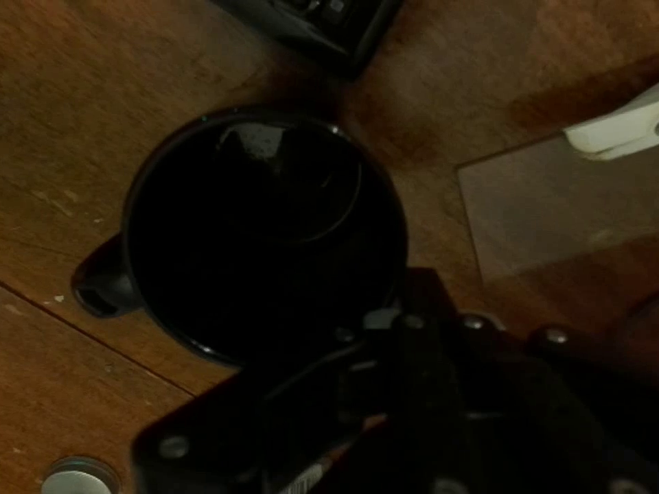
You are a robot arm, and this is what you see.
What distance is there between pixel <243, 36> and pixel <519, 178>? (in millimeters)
approximately 139 millimeters
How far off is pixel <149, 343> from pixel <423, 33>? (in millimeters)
approximately 203 millimeters
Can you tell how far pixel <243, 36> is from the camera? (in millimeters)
approximately 209 millimeters
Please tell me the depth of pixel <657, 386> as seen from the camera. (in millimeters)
approximately 103 millimeters
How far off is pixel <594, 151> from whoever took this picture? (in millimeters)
approximately 197 millimeters
